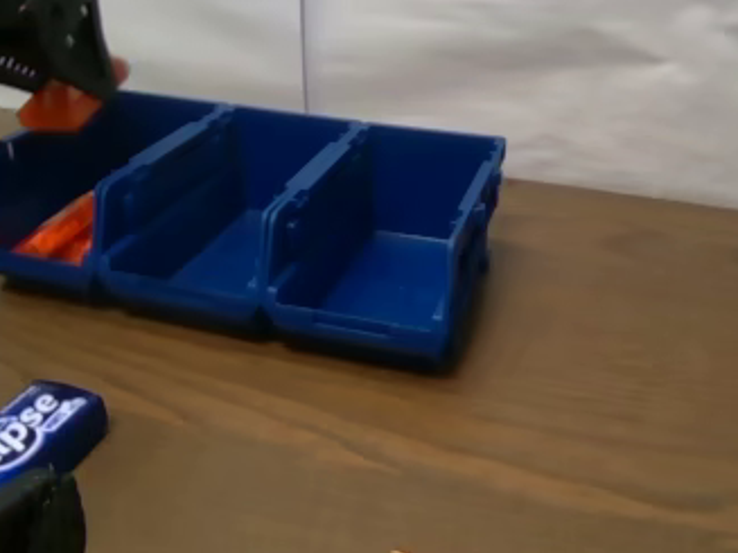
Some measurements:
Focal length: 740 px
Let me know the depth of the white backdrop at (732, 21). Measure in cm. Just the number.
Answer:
51.1
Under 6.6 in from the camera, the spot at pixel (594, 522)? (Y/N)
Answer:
N.
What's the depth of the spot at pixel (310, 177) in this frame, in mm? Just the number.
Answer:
410
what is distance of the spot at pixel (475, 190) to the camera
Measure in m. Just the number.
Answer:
0.397
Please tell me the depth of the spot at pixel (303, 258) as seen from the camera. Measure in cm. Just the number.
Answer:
40.7
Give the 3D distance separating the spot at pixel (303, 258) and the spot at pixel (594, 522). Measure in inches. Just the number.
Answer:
7.8
